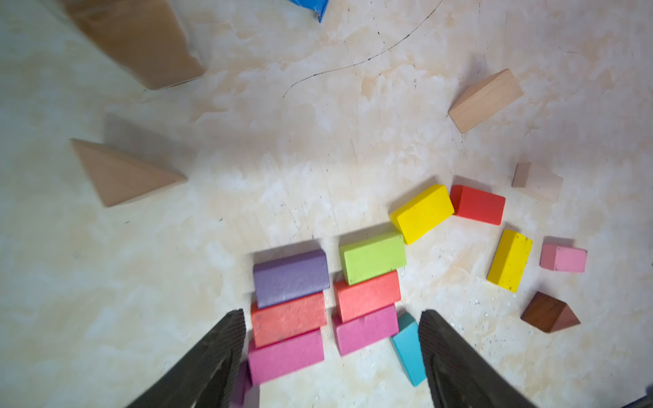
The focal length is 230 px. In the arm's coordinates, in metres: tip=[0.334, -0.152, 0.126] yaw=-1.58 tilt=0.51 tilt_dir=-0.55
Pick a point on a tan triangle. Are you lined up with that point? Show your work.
Tan triangle: pixel (123, 175)
Where the gripper would land: (295, 256)
Error right in the image ≈ -0.108 m
Error up in the image ≈ 0.061 m
Image right, in the arm's axes = (cos(yaw), sin(yaw)) = (cos(-1.58), sin(-1.58)) = (-0.009, -1.000)
Image up, in the arm's axes = (-sin(yaw), cos(yaw)) = (1.000, -0.009)
Move = error right * image right + error up * image up = -0.108 * (-0.009, -1.000) + 0.061 * (1.000, -0.009) = (0.062, 0.107) m
Target = tip + move = (0.334, -0.152) + (0.062, 0.107) = (0.396, -0.045) m
Distance to move = sqrt(0.062^2 + 0.107^2) = 0.124 m
Lined up (within 0.02 m)? 0.124 >= 0.02, so no
